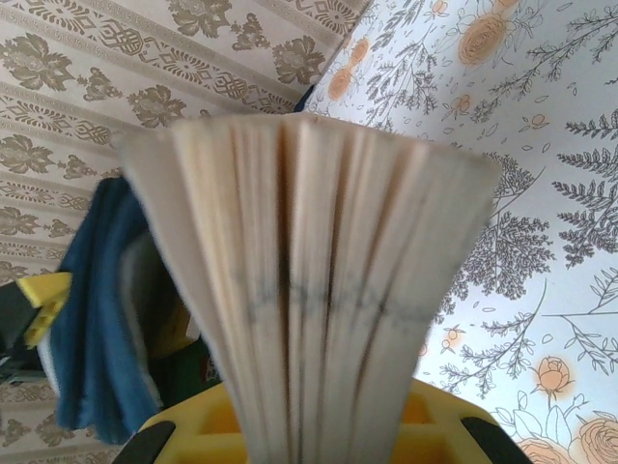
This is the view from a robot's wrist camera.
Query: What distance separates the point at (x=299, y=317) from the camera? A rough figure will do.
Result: About 5 cm.
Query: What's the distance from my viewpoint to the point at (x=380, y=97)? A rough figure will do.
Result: About 38 cm.
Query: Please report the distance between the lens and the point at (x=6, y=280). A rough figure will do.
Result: About 68 cm.
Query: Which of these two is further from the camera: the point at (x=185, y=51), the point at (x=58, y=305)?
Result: The point at (x=185, y=51).
